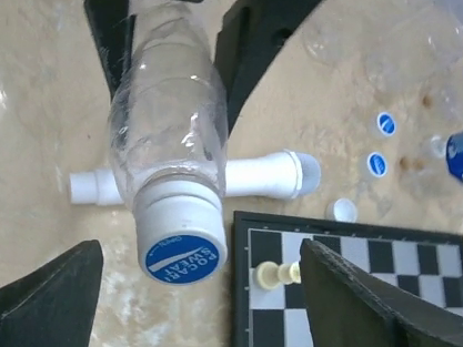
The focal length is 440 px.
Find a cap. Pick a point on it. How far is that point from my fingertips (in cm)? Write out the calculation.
Where the fingertips would meet: pixel (199, 251), depth ≈ 14.9 cm
Cap: pixel (181, 244), depth ≈ 13.8 cm
Ahead = object depth − fingertip depth = 13.8 − 14.9 = -1.1 cm
Right of the fingertips ≈ -0.6 cm
Down from the fingertips ≈ -0.3 cm
Total distance = √(ahead² + right² + down²) = √((-1.1)² + (-0.6)² + (-0.3)²) = 1.3 cm
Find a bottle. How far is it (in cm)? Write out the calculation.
Pixel: (167, 116)
Edges: (110, 145), (224, 142)
Apparent size = √((224 − 110)² + (145 − 142)²) = 114 px
True size ≈ 4.5 cm
Distance from the camera = focal length × true size / apparent size = 440 × 4.5 / 114 = 17.4 cm
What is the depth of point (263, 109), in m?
0.460
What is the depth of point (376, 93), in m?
0.540
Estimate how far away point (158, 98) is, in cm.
17.0
